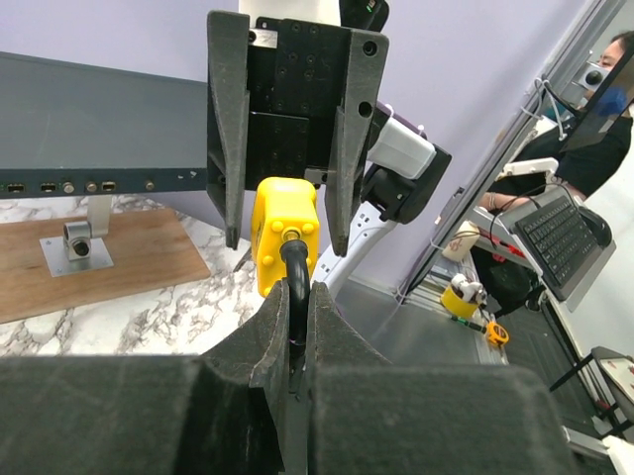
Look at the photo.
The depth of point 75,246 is 678 millimeters.
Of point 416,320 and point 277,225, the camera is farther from point 416,320.
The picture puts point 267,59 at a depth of 215 millimeters.
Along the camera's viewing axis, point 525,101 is 706 millimeters out.
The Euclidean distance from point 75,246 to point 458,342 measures 851 millimeters.
